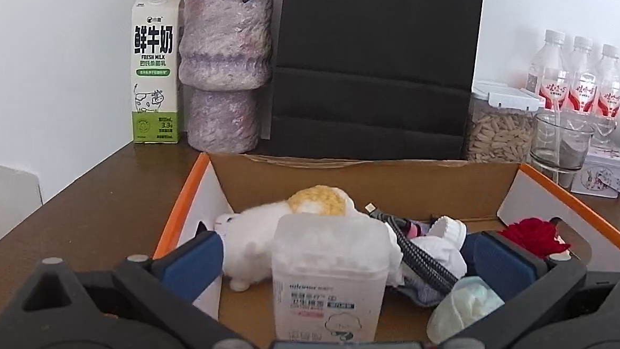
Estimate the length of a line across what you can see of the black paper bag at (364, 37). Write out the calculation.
Real size ≈ 25.0 cm
Opposite edges: (280, 27), (475, 51)
Apparent size = √((475 - 280)² + (51 - 27)²) = 196 px
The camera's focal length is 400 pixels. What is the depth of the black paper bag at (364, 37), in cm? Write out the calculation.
Depth = focal length × real size / apparent size = 400 × 25.0 / 196 = 51.0 cm
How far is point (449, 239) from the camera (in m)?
0.280
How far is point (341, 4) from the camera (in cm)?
47.8
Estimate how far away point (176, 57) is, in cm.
51.6
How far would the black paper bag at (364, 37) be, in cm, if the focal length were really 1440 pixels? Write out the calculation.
Depth = focal length × real size / apparent size = 1440 × 25.0 / 196 = 183.7 cm
